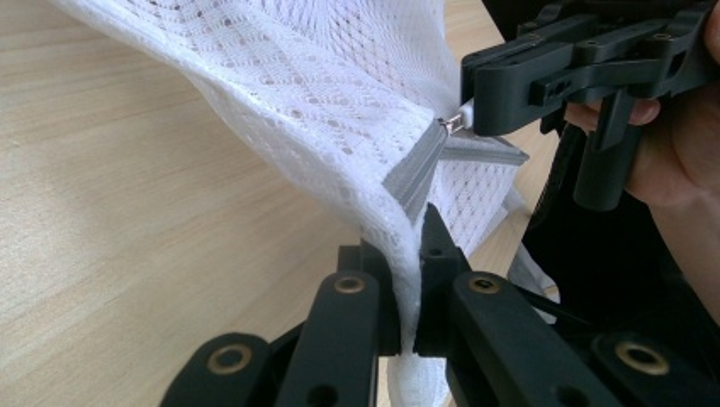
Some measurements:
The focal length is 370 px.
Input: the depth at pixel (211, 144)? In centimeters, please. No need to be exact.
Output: The depth is 15 centimeters.
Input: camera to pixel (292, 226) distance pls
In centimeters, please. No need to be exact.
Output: 17 centimeters.
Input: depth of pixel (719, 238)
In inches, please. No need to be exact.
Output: 8 inches from the camera.
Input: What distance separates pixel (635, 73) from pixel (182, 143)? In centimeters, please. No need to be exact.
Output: roughly 17 centimeters
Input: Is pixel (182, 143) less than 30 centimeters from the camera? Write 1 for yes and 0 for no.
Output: 1
